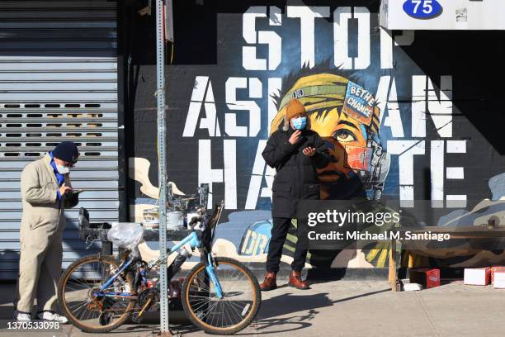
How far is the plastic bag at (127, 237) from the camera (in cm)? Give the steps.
Endpoints: (107, 236), (143, 236)
Real size ≈ 32.8 cm
Apparent size = 143 − 107 = 36 px
Focal length ≈ 1470 px
Depth = focal length × real size / apparent size = 1470 × 32.8 / 36 = 1339.3 cm
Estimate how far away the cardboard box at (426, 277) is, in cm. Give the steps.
Endpoints: (409, 277), (440, 277)
Real size ≈ 35.3 cm
Apparent size = 440 − 409 = 31 px
Depth = focal length × real size / apparent size = 1470 × 35.3 / 31 = 1673.9 cm
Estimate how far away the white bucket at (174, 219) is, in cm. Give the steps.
Endpoints: (175, 211), (175, 230)
Real size ≈ 18.5 cm
Apparent size = 230 − 211 = 19 px
Depth = focal length × real size / apparent size = 1470 × 18.5 / 19 = 1431.3 cm
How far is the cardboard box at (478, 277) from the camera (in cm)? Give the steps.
Endpoints: (463, 277), (490, 276)
Real size ≈ 30.7 cm
Apparent size = √((490 − 463)² + (277 − 276)²) = 27 px
Depth = focal length × real size / apparent size = 1470 × 30.7 / 27 = 1671.4 cm
